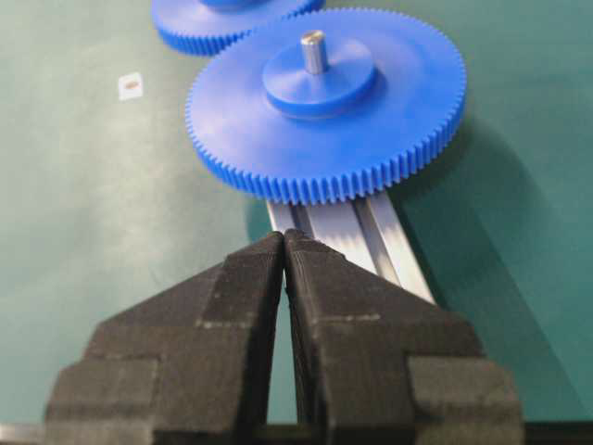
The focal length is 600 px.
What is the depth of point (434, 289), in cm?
28.8
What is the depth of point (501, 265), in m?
0.290
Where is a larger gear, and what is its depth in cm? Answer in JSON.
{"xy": [284, 133], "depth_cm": 30.3}
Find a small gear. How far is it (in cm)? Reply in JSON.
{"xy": [195, 27], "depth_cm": 38.9}
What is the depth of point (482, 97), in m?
0.373
